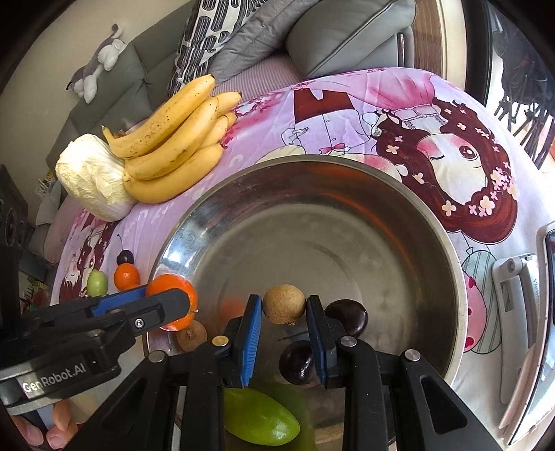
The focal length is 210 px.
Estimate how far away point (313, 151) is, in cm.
19.8
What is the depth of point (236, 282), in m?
0.170
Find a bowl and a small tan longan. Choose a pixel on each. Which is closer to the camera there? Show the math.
Bowl: pixel (347, 167), depth ≈ 14.1 cm
Small tan longan: pixel (283, 304), depth ≈ 11.4 cm
Depths: 11.4 < 14.1
Closer: small tan longan
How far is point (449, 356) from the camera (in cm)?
7.3
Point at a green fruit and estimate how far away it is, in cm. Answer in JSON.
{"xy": [260, 416], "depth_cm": 9.4}
